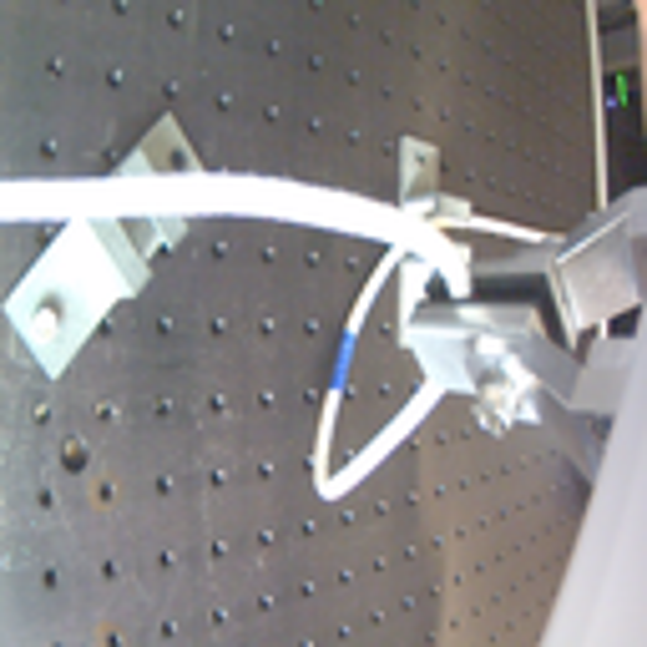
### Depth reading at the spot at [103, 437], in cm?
Roughly 19.7 cm from the viewpoint.

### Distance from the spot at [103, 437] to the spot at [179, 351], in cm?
Estimated: 4.1 cm.

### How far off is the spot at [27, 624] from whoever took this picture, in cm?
The camera is 17.8 cm from the spot at [27, 624].

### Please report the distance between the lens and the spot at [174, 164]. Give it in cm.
The spot at [174, 164] sits about 21.3 cm away.

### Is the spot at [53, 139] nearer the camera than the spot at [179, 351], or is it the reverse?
The spot at [53, 139], it seems.

